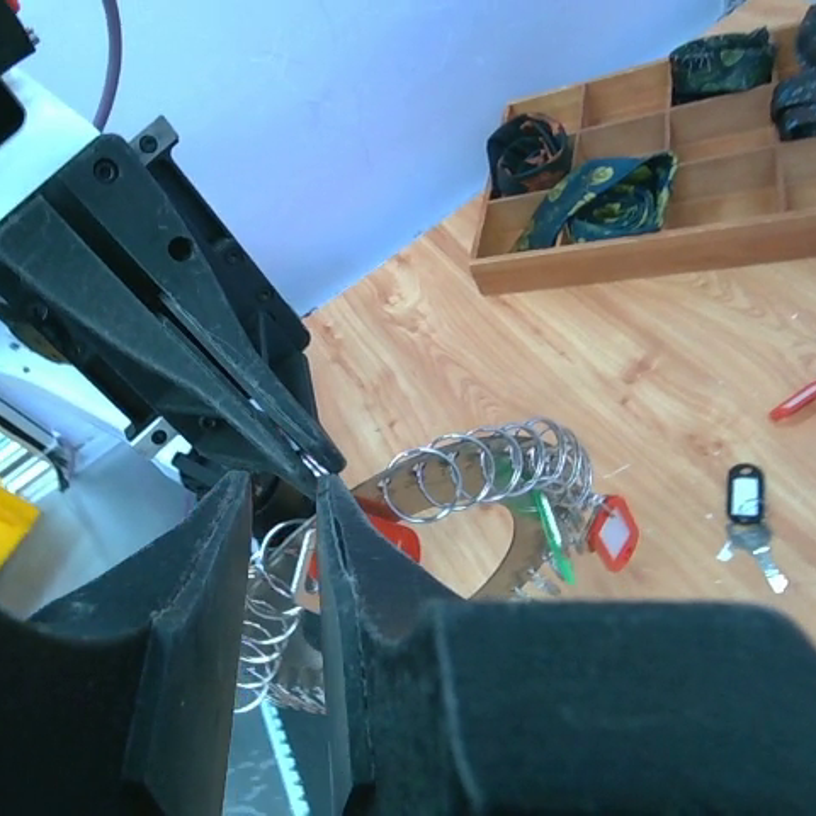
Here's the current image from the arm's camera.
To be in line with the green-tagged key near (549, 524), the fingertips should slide 0.082m right.
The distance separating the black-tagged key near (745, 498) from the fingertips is 0.435m.
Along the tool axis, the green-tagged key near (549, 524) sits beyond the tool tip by 0.025m.
